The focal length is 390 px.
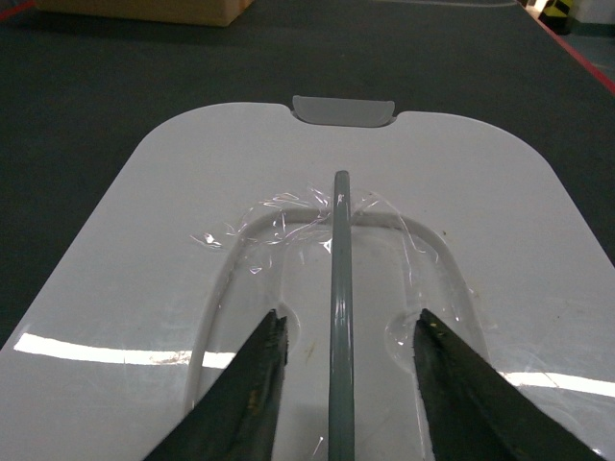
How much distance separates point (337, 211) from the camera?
0.471ft

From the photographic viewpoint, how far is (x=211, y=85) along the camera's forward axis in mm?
643

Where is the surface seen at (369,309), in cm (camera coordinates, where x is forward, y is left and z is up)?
(14.9, -2.0, -2.6)

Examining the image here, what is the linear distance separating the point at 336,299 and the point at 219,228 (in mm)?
79

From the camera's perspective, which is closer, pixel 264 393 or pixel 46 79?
pixel 264 393

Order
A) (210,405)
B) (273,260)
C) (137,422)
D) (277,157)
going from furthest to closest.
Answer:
(277,157)
(273,260)
(137,422)
(210,405)

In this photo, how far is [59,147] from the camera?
480mm

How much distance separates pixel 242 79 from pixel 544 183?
23.26 inches

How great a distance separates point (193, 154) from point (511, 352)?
165 millimetres

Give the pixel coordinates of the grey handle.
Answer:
[340,288]

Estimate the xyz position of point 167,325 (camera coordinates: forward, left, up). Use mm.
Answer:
(138, 53, -30)

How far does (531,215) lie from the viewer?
17.5 cm

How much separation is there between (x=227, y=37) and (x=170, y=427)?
864 millimetres

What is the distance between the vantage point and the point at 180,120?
0.811ft

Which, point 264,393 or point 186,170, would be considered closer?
point 264,393

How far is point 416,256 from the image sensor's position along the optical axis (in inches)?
6.52

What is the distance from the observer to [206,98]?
615 mm

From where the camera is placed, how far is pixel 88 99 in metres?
0.590
